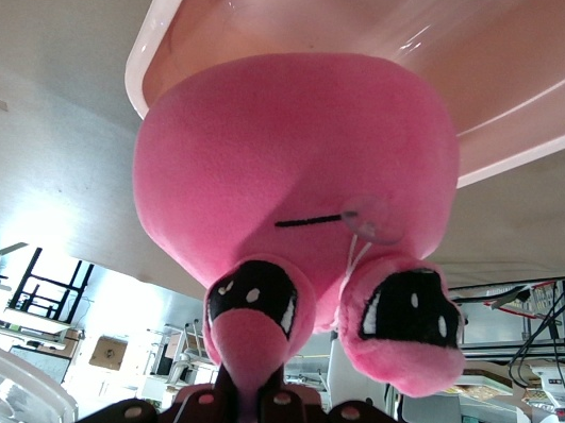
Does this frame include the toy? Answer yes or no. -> yes
